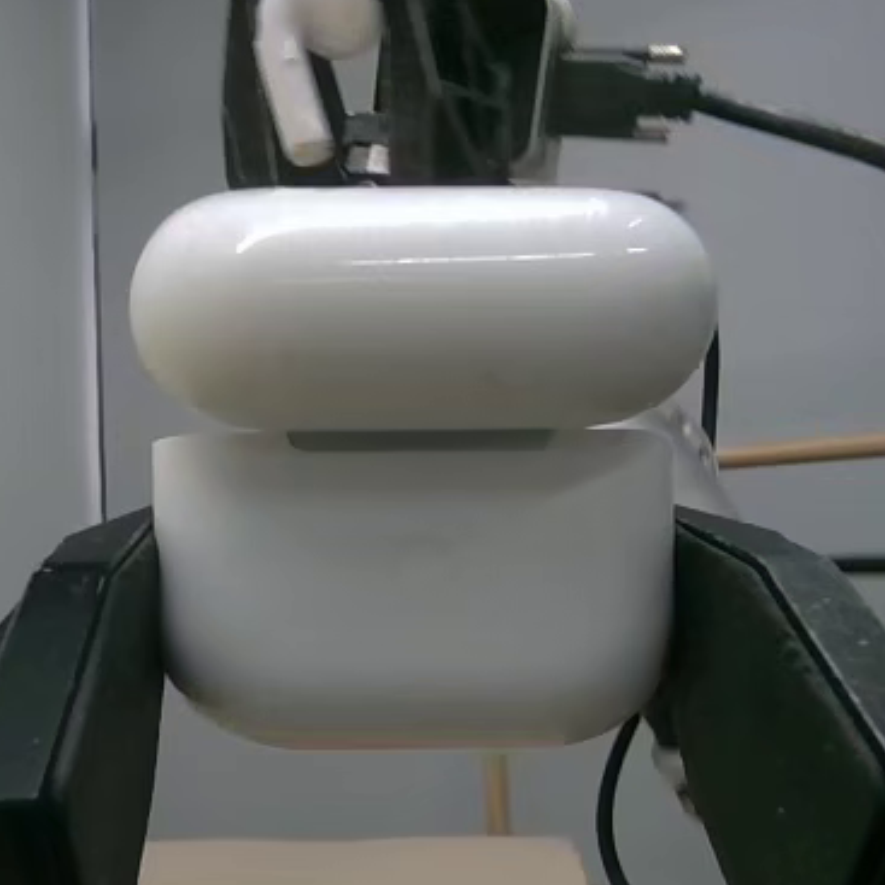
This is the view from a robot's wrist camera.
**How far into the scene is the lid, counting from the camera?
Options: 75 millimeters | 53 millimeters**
75 millimeters

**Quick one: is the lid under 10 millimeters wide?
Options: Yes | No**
No

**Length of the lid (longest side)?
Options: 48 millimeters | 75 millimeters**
48 millimeters

